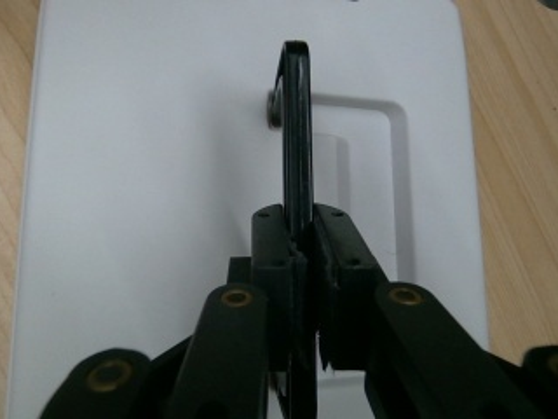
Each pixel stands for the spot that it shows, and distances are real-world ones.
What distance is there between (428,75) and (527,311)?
127 millimetres

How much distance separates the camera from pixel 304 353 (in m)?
0.085

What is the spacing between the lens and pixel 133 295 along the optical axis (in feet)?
0.409

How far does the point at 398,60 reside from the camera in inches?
6.44

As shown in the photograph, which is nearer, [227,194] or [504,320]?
[227,194]

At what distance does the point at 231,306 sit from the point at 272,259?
0.60 inches

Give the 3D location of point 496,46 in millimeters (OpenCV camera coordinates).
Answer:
(119, -90, 212)

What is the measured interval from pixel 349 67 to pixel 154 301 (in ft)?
0.388

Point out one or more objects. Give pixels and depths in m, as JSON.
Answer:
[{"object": "white lid", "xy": [159, 175], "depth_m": 0.133}]

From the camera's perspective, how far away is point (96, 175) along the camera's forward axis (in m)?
0.128

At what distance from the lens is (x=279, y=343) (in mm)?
77

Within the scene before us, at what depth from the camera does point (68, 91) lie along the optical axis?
0.424 ft

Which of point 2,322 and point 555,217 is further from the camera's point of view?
point 555,217

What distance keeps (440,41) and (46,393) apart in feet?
0.667

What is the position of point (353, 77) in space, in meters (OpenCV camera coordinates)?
(0.030, -0.054, 0.156)

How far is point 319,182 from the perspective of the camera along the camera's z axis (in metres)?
0.150

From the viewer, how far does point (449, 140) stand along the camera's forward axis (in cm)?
16.5

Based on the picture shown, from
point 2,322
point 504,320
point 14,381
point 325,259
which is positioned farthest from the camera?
point 504,320
